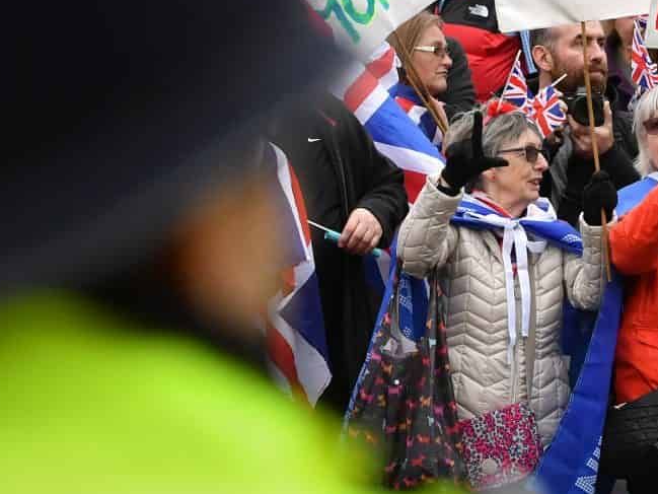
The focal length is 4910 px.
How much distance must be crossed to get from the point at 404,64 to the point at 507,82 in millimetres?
1234

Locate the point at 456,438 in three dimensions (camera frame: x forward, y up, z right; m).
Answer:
(13.75, -0.54, 0.36)

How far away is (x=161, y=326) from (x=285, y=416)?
0.25 feet

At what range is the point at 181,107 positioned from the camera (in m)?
2.14

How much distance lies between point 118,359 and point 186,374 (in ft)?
0.11

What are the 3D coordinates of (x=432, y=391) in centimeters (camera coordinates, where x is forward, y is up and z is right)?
(1370, -40, 29)

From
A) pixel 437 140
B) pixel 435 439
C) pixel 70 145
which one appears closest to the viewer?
pixel 70 145

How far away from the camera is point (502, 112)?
14.4m

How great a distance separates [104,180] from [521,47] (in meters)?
15.3

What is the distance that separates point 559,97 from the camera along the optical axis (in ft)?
49.7

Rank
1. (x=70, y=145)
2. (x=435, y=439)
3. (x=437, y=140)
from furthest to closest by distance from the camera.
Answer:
(x=437, y=140) → (x=435, y=439) → (x=70, y=145)

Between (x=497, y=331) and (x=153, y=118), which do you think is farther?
(x=497, y=331)

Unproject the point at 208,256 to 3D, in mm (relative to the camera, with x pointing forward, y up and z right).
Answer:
(2222, -4, -55)

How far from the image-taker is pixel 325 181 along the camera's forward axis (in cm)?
1500

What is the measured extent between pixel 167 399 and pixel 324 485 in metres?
0.08

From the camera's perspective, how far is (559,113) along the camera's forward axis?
49.1 ft

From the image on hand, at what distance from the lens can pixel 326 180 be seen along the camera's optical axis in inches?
591

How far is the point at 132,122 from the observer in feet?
6.95

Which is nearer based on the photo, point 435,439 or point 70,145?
point 70,145

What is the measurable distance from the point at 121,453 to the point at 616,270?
11.6m

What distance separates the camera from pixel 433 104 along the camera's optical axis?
15.2 metres

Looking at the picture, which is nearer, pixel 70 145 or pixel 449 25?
pixel 70 145

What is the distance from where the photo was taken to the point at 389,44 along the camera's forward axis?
1587 centimetres
